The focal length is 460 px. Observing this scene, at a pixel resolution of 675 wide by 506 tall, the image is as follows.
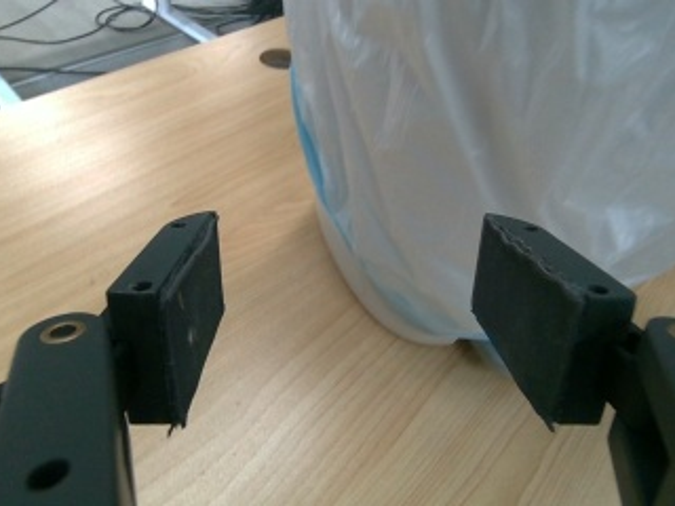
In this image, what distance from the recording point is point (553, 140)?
0.155 m

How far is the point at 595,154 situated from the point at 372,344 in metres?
0.177

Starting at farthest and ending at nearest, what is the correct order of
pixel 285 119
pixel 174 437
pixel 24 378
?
pixel 285 119 > pixel 174 437 > pixel 24 378

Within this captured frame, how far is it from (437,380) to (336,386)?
0.206 feet

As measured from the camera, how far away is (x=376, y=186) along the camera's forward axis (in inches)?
8.25

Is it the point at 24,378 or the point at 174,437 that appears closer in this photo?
the point at 24,378

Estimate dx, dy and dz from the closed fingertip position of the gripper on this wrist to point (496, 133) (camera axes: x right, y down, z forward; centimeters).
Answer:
(5.4, -3.7, 5.3)

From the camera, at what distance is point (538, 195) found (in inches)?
6.74

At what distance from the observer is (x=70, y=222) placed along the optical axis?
33.2cm

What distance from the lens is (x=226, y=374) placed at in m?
0.271

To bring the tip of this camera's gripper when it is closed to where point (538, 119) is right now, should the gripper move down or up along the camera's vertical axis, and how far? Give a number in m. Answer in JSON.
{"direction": "up", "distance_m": 0.039}

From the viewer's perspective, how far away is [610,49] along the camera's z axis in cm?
13.6

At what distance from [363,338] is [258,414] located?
82 mm

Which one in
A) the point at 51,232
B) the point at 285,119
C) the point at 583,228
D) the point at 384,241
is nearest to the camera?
the point at 583,228

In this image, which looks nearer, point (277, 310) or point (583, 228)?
point (583, 228)

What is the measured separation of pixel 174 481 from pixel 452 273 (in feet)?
0.572

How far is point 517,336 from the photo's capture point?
9.5 centimetres

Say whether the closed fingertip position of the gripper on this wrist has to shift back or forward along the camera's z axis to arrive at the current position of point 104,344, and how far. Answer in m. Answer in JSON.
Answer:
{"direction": "back", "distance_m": 0.040}

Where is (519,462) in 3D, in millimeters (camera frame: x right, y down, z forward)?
(101, 116, 256)

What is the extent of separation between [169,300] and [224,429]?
0.654 feet

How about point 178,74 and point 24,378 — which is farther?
point 178,74

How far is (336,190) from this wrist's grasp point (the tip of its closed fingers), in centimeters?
14.5

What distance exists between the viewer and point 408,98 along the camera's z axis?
6.80 inches

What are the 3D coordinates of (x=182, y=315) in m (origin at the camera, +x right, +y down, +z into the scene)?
(-0.028, 0.011, 0.082)

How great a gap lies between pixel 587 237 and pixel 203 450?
0.693ft

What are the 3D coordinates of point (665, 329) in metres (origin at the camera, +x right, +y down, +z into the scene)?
(0.051, 0.012, 0.072)

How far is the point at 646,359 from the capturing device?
0.070 metres
